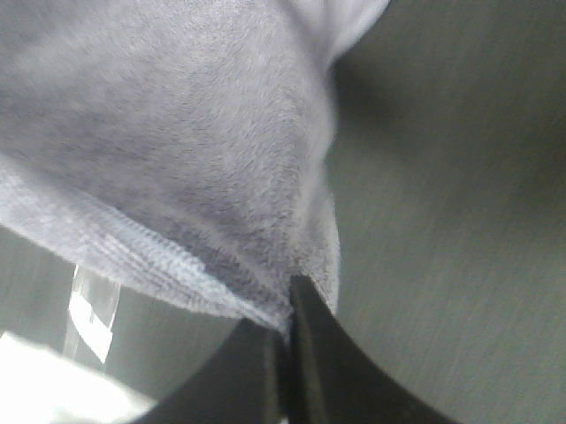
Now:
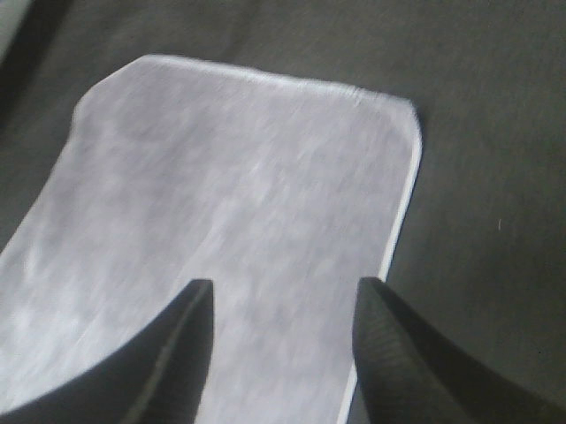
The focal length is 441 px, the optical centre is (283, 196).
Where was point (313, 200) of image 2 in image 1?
out of view
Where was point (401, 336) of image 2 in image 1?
on the gripper
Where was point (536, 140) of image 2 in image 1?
out of view
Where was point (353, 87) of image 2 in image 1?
out of view
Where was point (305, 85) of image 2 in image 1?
out of view
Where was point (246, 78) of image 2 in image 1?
out of view
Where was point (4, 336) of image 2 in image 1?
out of view
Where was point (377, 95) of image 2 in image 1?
out of view
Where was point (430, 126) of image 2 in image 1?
out of view
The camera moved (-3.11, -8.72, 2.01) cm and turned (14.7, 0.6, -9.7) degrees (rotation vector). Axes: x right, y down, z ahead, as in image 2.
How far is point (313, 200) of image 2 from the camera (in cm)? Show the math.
Match in image 1: out of view, so can't triangulate
Depth by eye: about 32.2 cm
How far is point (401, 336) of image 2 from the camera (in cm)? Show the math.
Match in image 1: it moves with the camera, so can't triangulate
Depth by eye: about 8.6 cm
